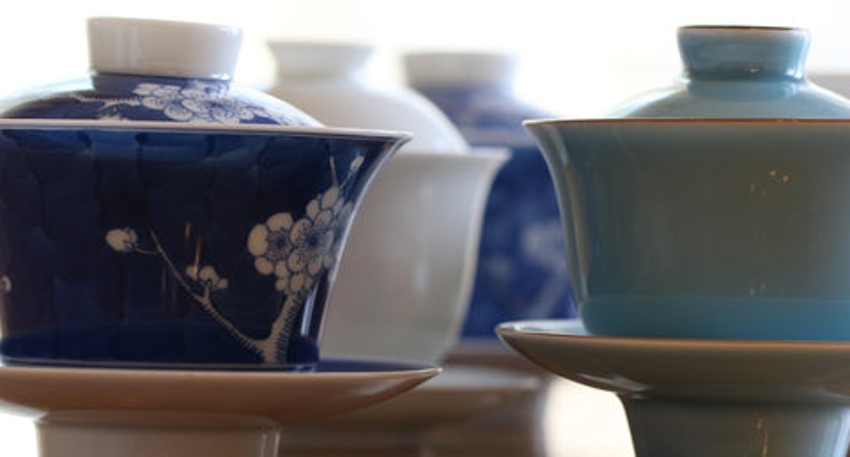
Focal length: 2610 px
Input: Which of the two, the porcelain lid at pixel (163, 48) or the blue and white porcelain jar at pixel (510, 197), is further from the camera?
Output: the blue and white porcelain jar
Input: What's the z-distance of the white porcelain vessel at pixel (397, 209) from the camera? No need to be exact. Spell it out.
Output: six hundred seventy-four millimetres
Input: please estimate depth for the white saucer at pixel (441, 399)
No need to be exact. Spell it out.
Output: six hundred fifty-nine millimetres
